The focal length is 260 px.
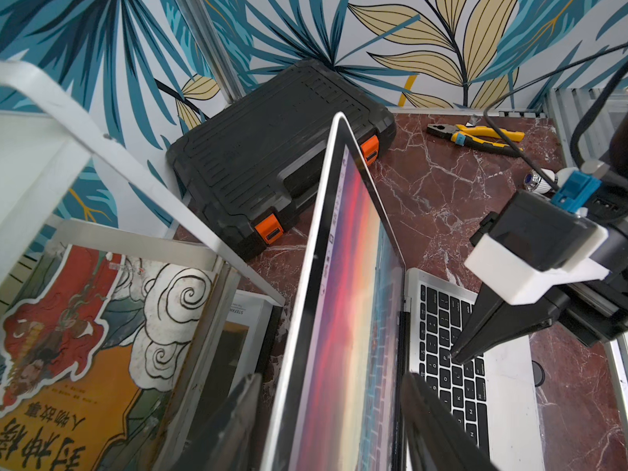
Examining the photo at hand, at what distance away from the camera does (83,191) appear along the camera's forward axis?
0.418m

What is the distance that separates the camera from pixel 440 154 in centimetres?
50.5

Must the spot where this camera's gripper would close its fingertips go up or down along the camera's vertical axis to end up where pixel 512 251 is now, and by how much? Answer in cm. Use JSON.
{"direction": "up", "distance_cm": 4.3}

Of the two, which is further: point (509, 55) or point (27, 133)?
point (509, 55)

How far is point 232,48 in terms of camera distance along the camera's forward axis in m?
0.622

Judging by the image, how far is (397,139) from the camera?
0.541 metres

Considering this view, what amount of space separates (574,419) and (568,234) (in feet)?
1.197

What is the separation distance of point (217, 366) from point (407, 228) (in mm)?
354

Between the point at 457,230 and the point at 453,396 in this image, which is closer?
the point at 453,396

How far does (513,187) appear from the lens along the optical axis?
448 mm

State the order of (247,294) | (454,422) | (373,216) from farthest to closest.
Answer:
(247,294) → (373,216) → (454,422)

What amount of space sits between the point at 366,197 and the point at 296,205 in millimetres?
276

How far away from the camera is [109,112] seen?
1.440 feet

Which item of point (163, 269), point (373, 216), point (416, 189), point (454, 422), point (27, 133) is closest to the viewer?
point (454, 422)

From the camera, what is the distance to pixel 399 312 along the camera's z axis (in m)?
0.268

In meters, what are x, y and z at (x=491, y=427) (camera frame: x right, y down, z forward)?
(0.193, 0.194, 0.273)

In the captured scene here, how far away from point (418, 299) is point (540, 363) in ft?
0.722

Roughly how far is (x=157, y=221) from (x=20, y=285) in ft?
0.949

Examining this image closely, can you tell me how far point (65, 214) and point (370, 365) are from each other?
46.1 centimetres

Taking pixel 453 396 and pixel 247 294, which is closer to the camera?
pixel 453 396

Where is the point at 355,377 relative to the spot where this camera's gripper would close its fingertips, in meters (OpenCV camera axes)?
(0.018, 0.028, 0.058)

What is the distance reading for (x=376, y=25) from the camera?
50.7 cm

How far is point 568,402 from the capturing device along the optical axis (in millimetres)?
314

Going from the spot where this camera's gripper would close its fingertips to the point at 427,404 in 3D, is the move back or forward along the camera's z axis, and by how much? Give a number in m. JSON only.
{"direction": "back", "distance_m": 0.022}

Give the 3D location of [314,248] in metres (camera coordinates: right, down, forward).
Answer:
(0.001, 0.005, 0.116)

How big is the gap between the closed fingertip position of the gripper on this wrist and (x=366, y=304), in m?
0.086

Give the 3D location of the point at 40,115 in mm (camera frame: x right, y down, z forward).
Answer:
(-129, -53, 134)
